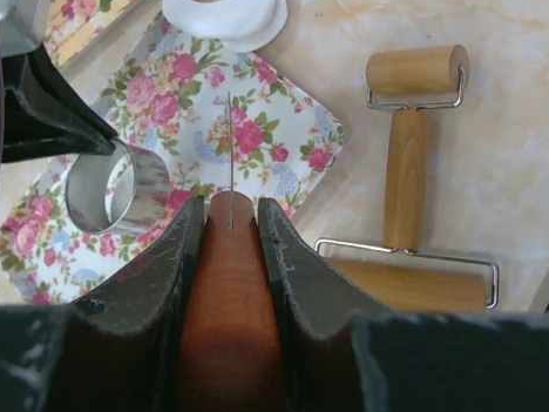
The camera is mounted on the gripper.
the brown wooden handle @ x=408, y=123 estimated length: 88 millimetres.
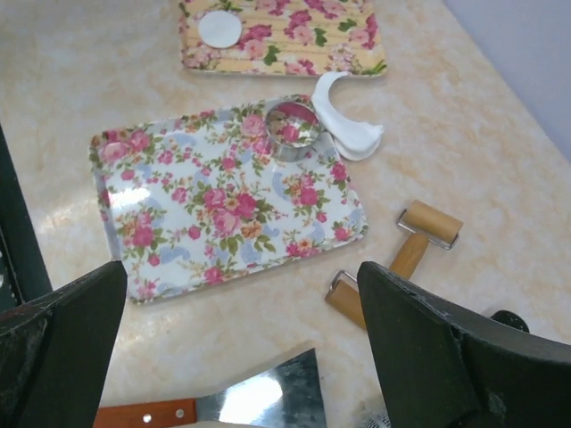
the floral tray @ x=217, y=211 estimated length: 300 millimetres.
